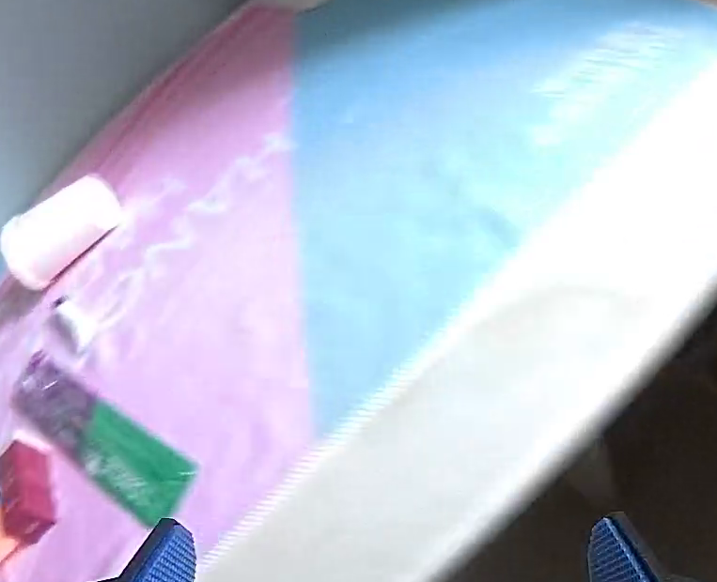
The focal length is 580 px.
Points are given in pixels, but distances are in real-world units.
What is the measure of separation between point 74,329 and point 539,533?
0.786m

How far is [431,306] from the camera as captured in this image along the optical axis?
10.19 inches

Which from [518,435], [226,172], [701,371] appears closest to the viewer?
[518,435]

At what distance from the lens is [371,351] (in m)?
0.261

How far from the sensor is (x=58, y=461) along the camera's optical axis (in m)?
0.335

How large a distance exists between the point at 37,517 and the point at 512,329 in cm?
29.2

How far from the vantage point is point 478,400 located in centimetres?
22.3

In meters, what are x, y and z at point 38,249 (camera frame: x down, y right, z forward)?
(-0.044, -0.271, 0.436)

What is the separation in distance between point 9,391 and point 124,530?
233 millimetres

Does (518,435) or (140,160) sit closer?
(518,435)

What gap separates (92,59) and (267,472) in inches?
24.78

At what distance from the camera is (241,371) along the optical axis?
29.3cm

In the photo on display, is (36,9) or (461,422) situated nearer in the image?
(461,422)

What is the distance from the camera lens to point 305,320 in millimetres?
292

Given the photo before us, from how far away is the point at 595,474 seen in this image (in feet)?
2.248

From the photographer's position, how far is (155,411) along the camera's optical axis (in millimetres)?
311

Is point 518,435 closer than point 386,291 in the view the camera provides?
Yes

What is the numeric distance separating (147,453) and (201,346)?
0.223 feet

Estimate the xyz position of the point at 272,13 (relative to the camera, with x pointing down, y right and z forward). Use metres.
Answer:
(-0.320, -0.099, 0.602)

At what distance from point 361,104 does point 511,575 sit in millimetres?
789

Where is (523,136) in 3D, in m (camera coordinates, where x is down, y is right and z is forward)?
(-0.085, 0.087, 0.295)

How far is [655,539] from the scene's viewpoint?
766 mm

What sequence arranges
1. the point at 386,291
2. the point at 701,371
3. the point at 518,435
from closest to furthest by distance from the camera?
1. the point at 518,435
2. the point at 386,291
3. the point at 701,371
